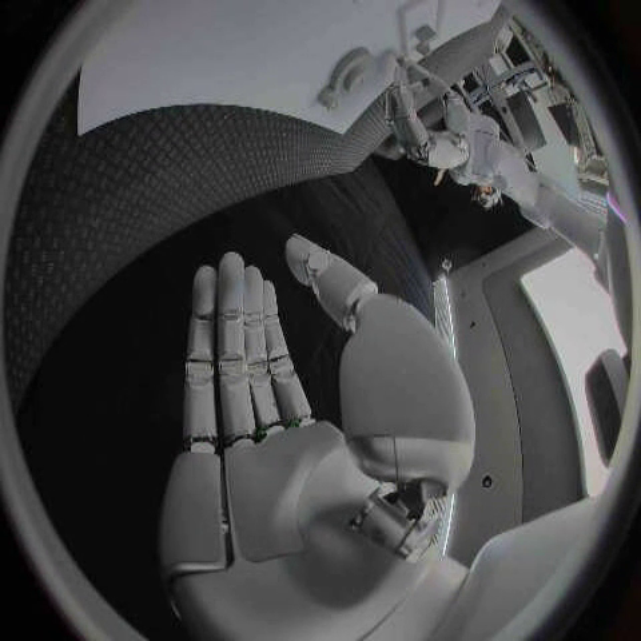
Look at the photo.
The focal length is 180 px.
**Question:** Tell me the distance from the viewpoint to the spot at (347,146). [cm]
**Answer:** Estimated at 36.9 centimeters.

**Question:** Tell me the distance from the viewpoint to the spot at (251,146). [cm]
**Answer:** Estimated at 16.6 centimeters.

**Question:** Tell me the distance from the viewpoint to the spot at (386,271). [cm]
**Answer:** Estimated at 136.5 centimeters.

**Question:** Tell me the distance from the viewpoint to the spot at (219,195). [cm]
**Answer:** Estimated at 19.0 centimeters.

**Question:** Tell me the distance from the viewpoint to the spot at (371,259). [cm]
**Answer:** Estimated at 123.0 centimeters.

